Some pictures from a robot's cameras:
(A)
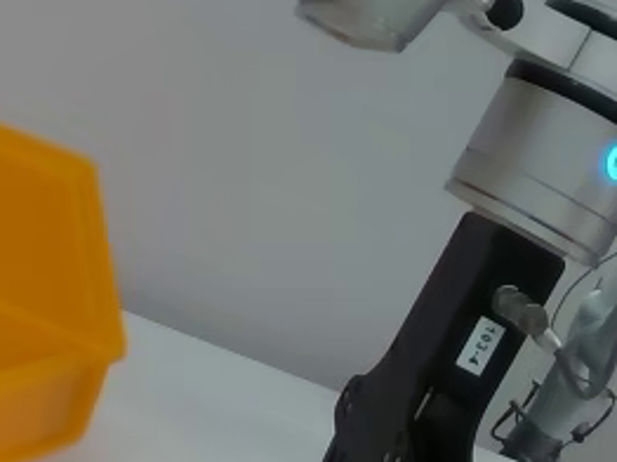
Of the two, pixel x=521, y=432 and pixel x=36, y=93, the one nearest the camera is pixel x=36, y=93.
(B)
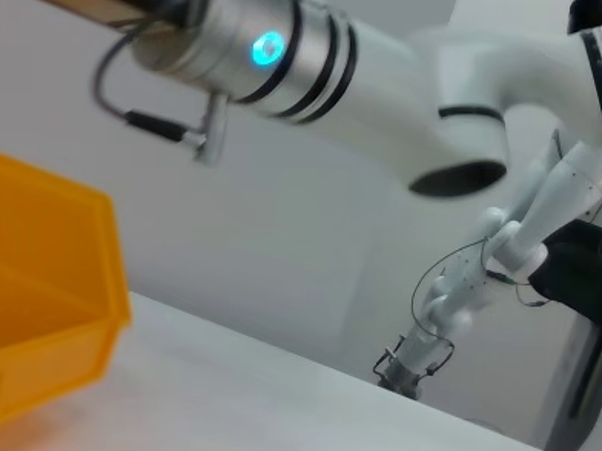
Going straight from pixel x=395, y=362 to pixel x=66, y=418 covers 61.6in.
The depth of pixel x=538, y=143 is 93.1in.
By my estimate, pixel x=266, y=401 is 25.6in from the camera.
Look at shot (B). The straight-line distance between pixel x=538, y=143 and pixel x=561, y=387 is 24.0in.
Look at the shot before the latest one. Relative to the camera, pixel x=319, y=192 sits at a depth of 33.1in.
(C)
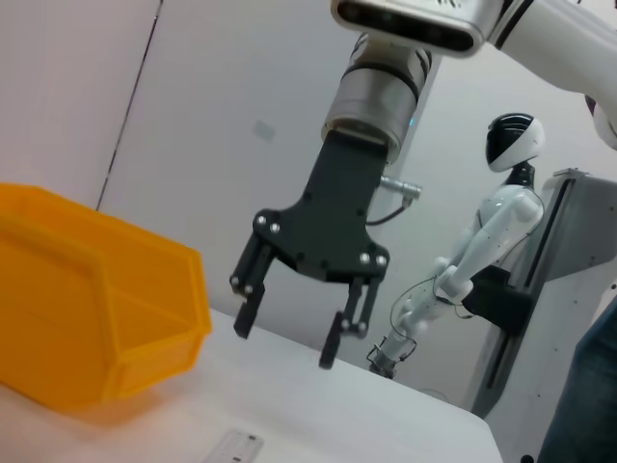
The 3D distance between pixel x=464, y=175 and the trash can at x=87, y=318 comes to 81.5in.
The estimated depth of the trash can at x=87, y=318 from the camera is 15.6in.
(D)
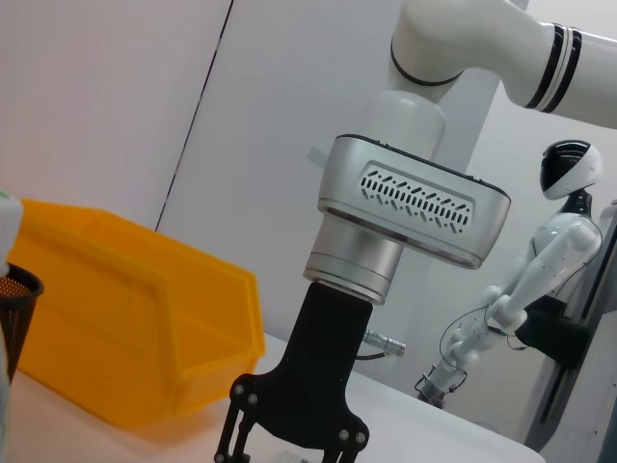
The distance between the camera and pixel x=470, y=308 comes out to 90.2in.
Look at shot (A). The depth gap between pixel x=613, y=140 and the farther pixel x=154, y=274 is 16.5in.
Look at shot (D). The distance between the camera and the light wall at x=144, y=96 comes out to 29.3in.
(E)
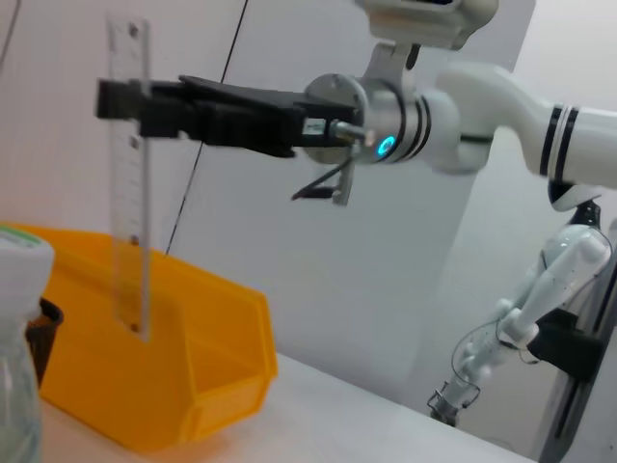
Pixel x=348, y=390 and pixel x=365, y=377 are 3.5in apart.
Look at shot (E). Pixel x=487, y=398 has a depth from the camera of 85.4in.
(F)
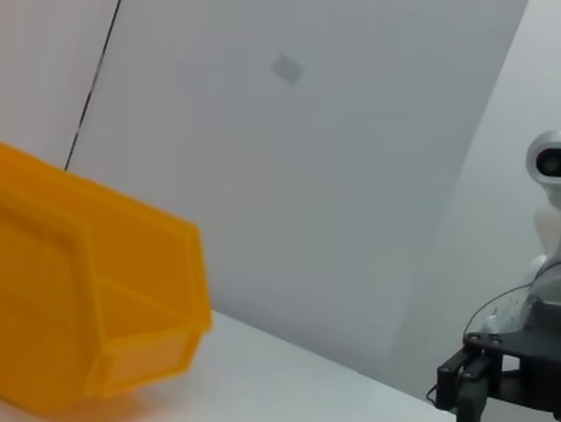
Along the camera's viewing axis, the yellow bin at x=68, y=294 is 18.7in out.
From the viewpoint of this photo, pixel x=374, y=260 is 35.7in away.
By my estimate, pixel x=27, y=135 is 34.1in from the camera.
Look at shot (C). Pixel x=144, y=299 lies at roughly 20.6in from the camera.
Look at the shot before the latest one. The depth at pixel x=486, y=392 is 85.4in.
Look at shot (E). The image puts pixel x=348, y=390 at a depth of 30.2in.
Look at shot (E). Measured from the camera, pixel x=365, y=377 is 33.5in away.
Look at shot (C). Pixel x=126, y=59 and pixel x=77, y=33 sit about 5.1in from each other.
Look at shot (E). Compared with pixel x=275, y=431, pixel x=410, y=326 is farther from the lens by 11.1in.
